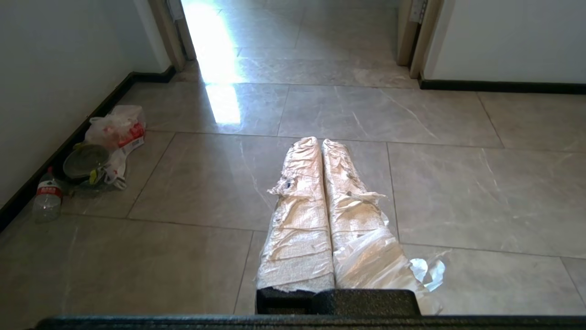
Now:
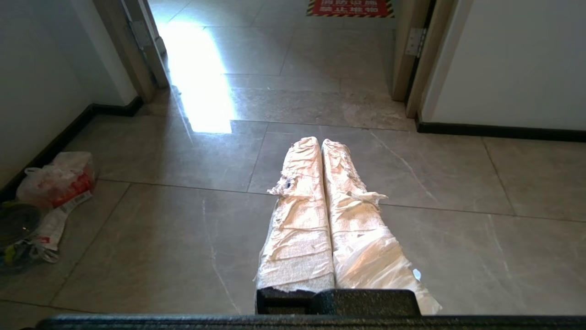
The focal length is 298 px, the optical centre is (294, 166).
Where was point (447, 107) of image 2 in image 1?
[446, 64]
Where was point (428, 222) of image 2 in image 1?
[431, 154]
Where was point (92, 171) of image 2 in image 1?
[143, 121]
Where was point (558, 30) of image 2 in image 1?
out of view
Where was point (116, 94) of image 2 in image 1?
[155, 62]
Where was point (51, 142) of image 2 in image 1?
[102, 102]
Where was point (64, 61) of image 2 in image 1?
[112, 31]
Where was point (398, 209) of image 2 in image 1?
[407, 145]
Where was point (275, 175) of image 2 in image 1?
[300, 124]
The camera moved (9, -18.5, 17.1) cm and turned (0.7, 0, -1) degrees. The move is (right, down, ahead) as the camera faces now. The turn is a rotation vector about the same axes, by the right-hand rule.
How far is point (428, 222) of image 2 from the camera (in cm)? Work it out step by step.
In image 1: (431, 154)
Lens distortion: small
Without the rotation = (431, 154) rotated by (-0.7, 0, 1) degrees = (431, 160)
Parallax in y = 160 - 222 = -62 px
Pixels from centre = 160 - 166 = -6 px
Depth = (focal length * move down - pixels from centre * move ahead) / parallax = (298 * (-18.5) - (-6) * 17.1) / (-62) = (-5513 - (-102.6)) / (-62) = -5410.4 / (-62) = 87.3 cm
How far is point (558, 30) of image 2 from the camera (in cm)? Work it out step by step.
In image 1: out of view, so can't triangulate
Depth ≈ 83.7 cm
